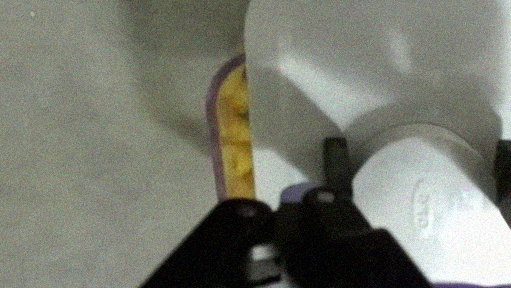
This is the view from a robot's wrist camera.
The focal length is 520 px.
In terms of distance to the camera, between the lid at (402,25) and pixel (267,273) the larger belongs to the lid at (402,25).
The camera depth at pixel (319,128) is 166 mm.
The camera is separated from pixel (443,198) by 157 mm.
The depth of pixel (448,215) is 159 mm.
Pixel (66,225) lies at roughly 402 mm from the camera.
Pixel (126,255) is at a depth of 409 mm.
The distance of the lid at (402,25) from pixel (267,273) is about 86 mm.
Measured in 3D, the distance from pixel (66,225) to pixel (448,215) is 314 mm.
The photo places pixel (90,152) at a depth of 379 mm.
